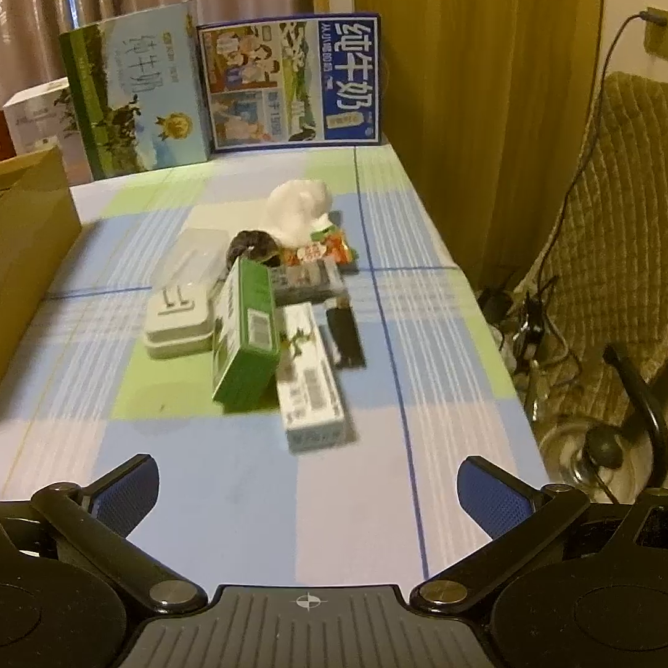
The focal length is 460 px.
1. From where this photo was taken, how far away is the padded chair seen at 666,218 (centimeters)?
52.8 cm
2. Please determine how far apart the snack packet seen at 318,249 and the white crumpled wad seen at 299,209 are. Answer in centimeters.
6.3 cm
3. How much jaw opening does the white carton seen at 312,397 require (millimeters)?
42 mm
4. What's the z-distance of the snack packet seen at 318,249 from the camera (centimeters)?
45.1 cm
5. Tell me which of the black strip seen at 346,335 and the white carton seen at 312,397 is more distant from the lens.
The black strip
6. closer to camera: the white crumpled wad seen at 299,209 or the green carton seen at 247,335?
The green carton
